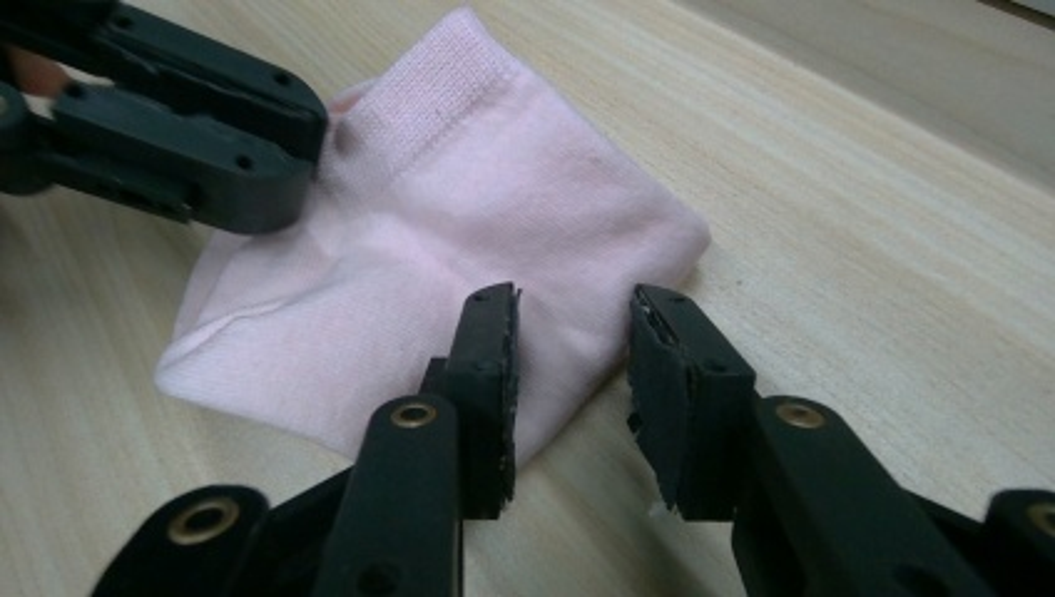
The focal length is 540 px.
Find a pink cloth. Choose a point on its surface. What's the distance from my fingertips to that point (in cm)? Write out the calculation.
Where the fingertips would meet: at (569, 329), depth ≈ 11.2 cm
Pink cloth: at (478, 192), depth ≈ 9.7 cm
Forward = object depth - fingertip depth = 9.7 - 11.2 = -1.5 cm
Right of the fingertips ≈ -1.7 cm
Down from the fingertips ≈ -2.5 cm
Distance = sqrt(forward^2 + right^2 + down^2) = sqrt((-1.5)^2 + (-1.7)^2 + (-2.5)^2) = 3.4 cm
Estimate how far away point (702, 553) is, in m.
0.097
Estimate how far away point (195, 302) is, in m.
0.133
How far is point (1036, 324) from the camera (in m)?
0.104
